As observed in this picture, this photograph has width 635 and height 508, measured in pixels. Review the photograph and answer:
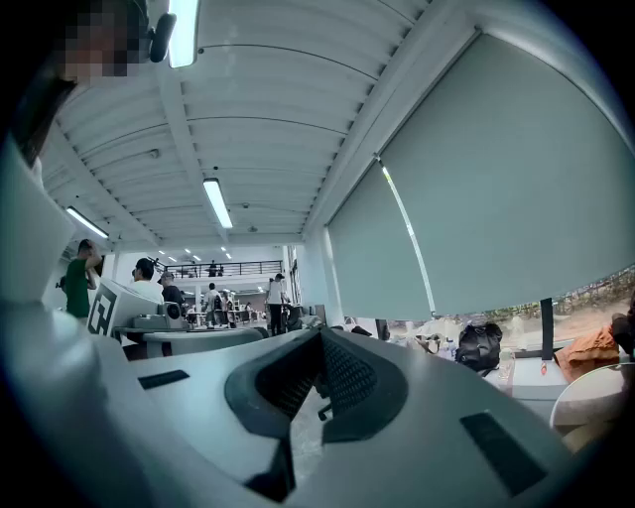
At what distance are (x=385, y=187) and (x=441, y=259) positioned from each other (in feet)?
3.185

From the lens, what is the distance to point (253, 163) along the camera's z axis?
1.722 meters

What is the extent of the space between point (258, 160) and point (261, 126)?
47.2 cm

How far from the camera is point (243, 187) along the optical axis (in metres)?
2.067

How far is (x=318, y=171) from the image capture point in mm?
2102

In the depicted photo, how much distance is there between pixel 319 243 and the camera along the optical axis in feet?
9.686

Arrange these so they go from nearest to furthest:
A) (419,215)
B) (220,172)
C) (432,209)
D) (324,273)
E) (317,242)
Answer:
(432,209)
(419,215)
(220,172)
(324,273)
(317,242)

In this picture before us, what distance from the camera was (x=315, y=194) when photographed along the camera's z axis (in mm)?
2598

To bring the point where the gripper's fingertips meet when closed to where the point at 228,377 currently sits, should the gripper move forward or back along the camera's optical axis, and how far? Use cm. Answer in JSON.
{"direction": "back", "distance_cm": 6.1}

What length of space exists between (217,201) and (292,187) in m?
1.166

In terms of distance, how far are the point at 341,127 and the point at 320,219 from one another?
1.712 meters

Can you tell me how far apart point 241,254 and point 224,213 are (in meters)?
1.927

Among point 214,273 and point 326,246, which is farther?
point 214,273

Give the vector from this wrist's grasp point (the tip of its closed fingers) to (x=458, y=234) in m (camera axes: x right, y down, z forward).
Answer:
(0.994, -0.197, 0.730)

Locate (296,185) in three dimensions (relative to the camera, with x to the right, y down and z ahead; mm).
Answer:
(-398, -1137, 2281)

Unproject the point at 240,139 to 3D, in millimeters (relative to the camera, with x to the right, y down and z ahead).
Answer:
(-937, -1353, 1367)

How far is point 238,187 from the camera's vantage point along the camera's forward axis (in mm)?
2038

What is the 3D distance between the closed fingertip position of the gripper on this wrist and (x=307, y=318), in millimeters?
2693

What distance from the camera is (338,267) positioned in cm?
261.8

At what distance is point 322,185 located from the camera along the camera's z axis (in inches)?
93.59

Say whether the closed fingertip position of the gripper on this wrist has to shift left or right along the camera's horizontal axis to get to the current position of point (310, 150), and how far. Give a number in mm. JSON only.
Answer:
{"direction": "left", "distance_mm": 132}

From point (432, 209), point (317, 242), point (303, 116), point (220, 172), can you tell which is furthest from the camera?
point (317, 242)

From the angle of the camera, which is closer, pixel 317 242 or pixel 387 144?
pixel 387 144

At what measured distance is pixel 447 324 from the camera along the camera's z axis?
3.782 ft

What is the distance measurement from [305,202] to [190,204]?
6.869 feet

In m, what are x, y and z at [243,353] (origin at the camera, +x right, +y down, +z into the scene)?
(-0.042, 0.054, 0.068)

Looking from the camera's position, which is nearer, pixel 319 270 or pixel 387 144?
pixel 387 144
